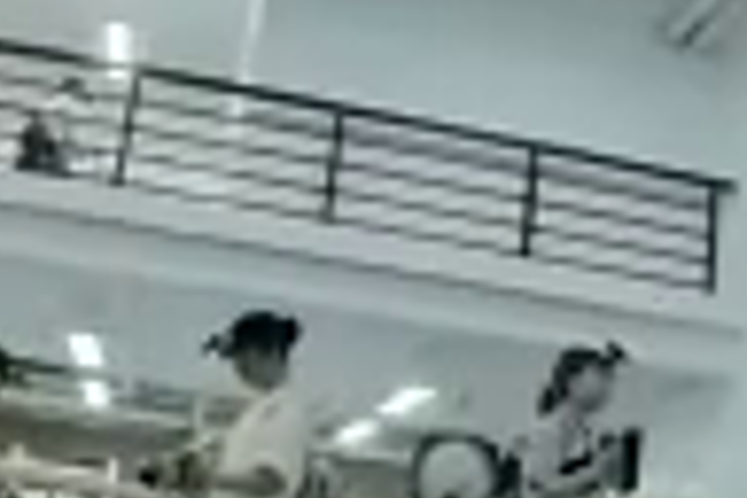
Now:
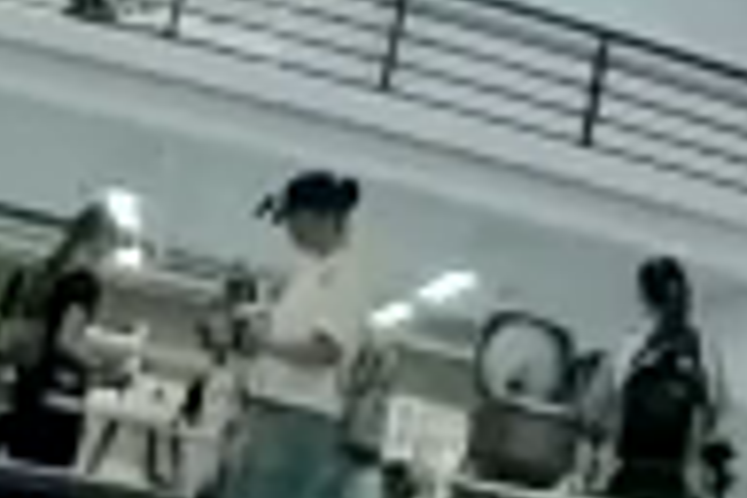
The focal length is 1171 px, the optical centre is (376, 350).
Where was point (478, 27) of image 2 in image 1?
[412, 150]
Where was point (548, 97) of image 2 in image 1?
[486, 212]
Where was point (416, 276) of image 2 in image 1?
[372, 395]
